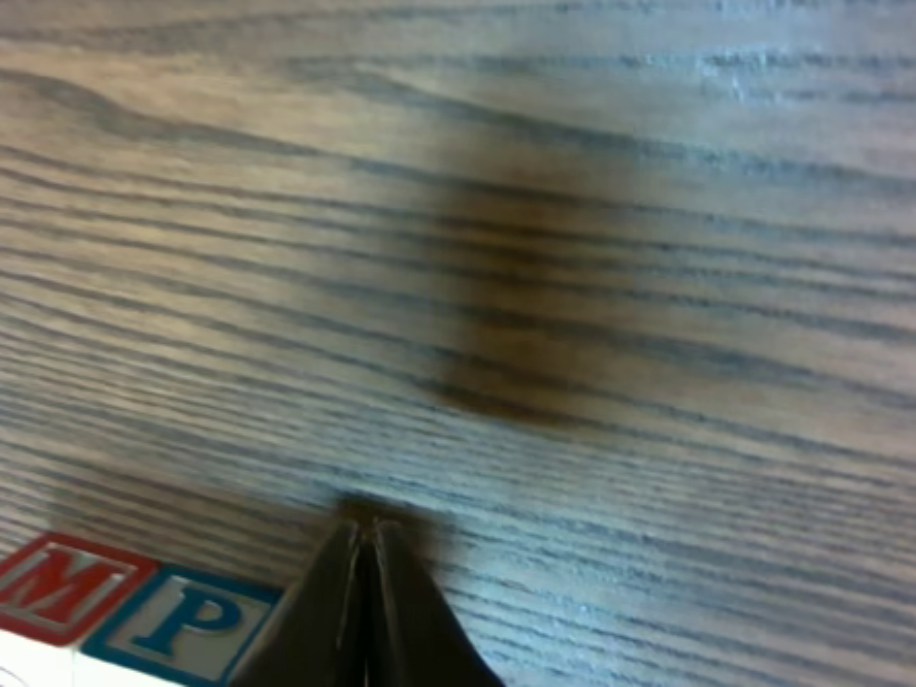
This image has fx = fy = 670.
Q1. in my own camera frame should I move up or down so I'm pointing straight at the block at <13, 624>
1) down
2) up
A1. 1

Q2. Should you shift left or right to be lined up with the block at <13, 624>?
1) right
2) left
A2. 2

